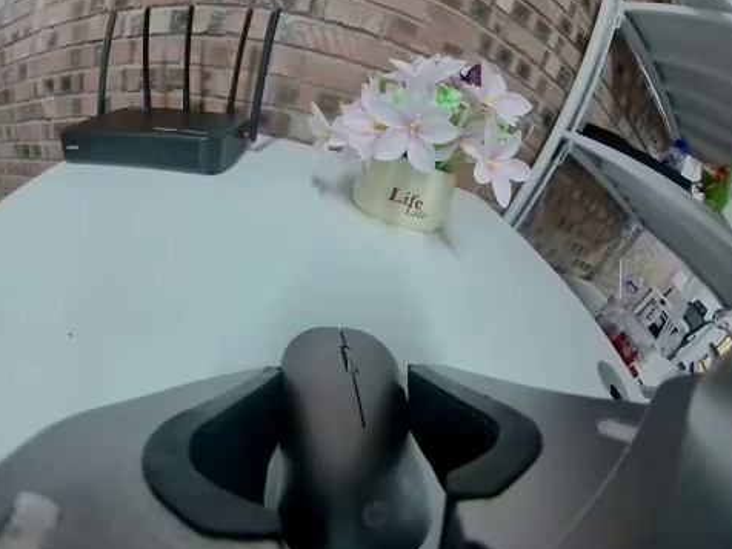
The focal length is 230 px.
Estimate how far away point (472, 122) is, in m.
0.171
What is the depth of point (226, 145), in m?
0.258
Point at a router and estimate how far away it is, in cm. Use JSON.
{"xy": [153, 143], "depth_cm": 21.3}
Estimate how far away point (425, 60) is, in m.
0.183
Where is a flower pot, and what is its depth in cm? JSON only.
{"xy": [405, 192], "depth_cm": 25.0}
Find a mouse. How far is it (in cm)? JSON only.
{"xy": [352, 468], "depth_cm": 7.6}
